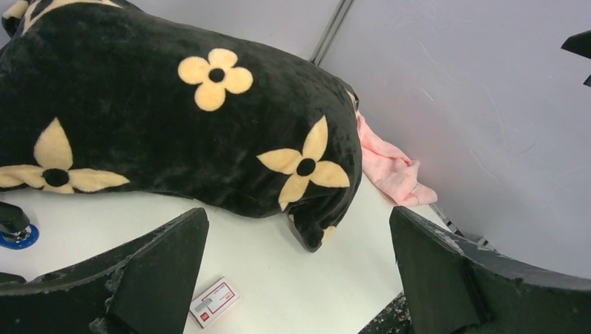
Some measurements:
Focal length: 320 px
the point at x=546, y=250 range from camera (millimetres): 722
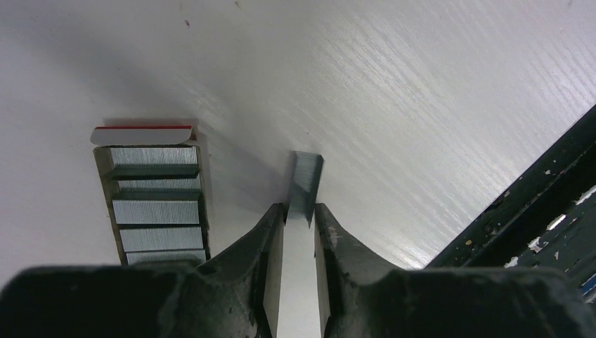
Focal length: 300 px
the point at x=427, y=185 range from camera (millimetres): 157
